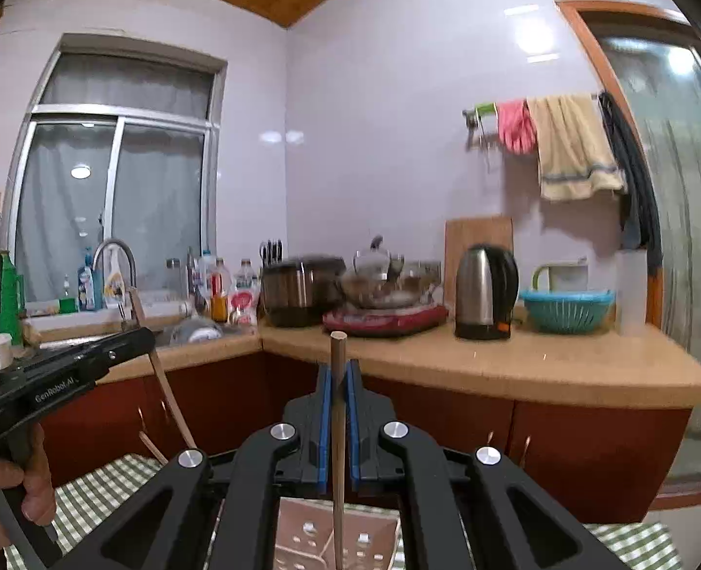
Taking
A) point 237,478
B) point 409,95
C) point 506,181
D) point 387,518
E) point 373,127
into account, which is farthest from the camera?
point 373,127

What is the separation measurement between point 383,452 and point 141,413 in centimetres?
76.6

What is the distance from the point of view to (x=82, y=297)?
2.727 ft

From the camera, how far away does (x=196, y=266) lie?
46.99 inches

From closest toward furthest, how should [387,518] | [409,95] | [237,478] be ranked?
[237,478]
[387,518]
[409,95]

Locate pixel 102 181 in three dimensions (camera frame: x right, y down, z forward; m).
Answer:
(-1.170, -0.513, 0.992)

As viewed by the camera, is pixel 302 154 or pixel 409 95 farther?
pixel 302 154

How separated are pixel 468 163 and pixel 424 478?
1.14 m

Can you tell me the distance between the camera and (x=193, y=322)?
0.89 metres

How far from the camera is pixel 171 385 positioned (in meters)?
0.64

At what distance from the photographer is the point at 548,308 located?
24.38 inches

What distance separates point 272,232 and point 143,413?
47.07 inches

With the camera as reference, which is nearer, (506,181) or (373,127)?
(506,181)

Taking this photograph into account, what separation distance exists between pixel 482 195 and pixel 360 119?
0.71m

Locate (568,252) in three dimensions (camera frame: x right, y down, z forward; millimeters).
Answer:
(710, -112, 779)

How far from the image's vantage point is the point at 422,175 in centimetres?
111.2

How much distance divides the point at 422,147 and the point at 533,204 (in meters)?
0.50

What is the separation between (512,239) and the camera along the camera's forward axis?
2.948 ft

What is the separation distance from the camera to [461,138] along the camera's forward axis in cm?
98.9

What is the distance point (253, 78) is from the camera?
57.79 inches

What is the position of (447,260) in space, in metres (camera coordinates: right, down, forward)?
(0.346, -0.090, 1.031)

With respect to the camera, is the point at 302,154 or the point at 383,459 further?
the point at 302,154

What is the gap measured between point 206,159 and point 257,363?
3.896 ft
